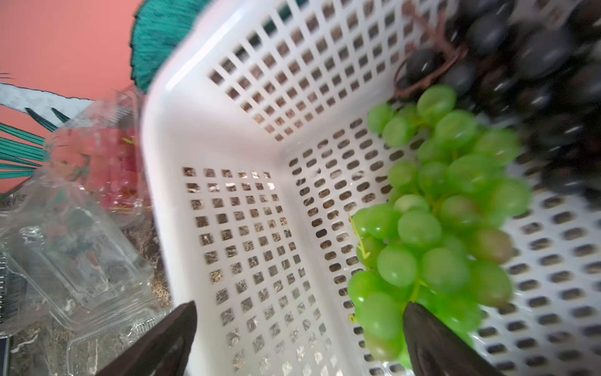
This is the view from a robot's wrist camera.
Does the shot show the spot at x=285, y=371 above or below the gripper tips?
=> Below.
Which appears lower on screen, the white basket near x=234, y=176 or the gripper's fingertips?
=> The gripper's fingertips.
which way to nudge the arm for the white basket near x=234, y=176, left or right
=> Left.
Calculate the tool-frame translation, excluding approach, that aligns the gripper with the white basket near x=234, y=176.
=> Left: 48 millimetres, then up: 28 millimetres.
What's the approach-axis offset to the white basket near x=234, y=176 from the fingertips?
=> 81 millimetres.
